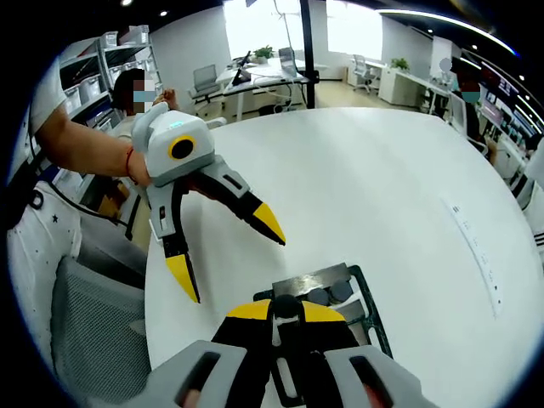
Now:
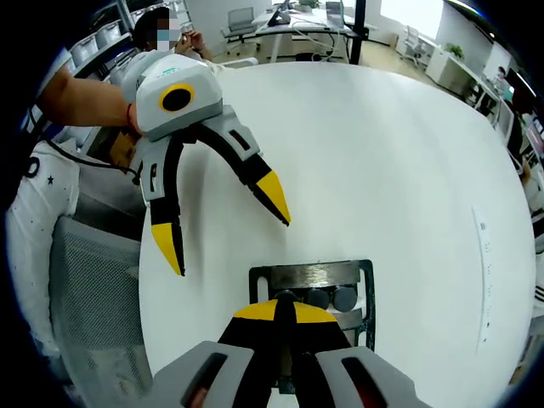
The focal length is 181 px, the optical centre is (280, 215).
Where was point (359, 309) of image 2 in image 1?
[358, 301]
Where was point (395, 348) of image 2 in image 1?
[408, 336]
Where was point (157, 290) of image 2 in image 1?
[166, 329]
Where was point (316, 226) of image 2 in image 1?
[304, 248]
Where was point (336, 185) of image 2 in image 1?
[314, 213]
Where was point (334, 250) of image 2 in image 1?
[324, 264]
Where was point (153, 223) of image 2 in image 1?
[167, 256]
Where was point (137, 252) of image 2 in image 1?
[141, 299]
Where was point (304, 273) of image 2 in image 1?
[302, 281]
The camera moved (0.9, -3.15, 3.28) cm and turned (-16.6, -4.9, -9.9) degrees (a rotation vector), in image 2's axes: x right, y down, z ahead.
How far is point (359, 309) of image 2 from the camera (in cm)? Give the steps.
In image 1: (358, 301)
Lens distortion: too large to triangulate
Depth by eye ≈ 13.3 cm
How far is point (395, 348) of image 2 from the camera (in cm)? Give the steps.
In image 1: (408, 336)
Lens distortion: too large to triangulate
Depth by eye ≈ 14.6 cm
